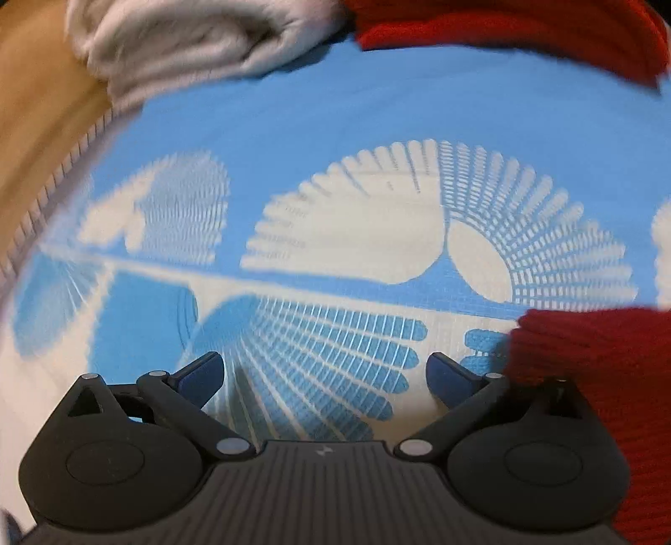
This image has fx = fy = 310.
Of the two, pixel (369, 138) and pixel (154, 379), which one is farther back?
Pixel (369, 138).

Of the two, pixel (295, 64) and pixel (365, 408), which one is farther back?
Pixel (295, 64).

Of the two, pixel (322, 171) and pixel (213, 78), which one is farther back?
Pixel (213, 78).

depth of pixel (488, 309)
I need it in millimetres. Don't use digits.
One hundred fifty-seven millimetres.

